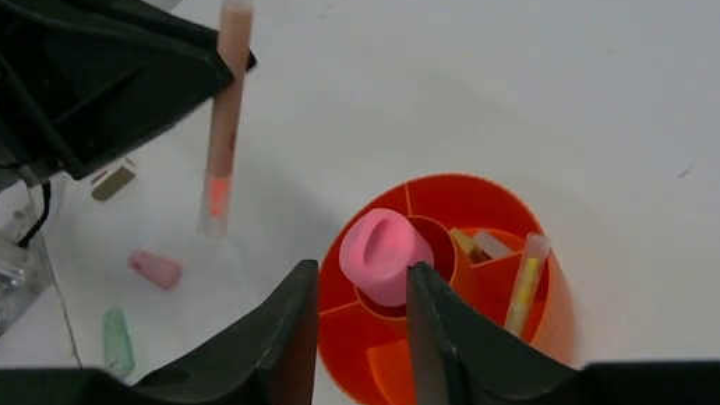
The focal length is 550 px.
Tool tip moves 100 millimeters along its heading. Still short of the pink stubby marker near (378, 250) afterwards?
No
What's the lateral misalignment of the pink stubby marker near (378, 250) relative to the jaws?
Right: 7 millimeters
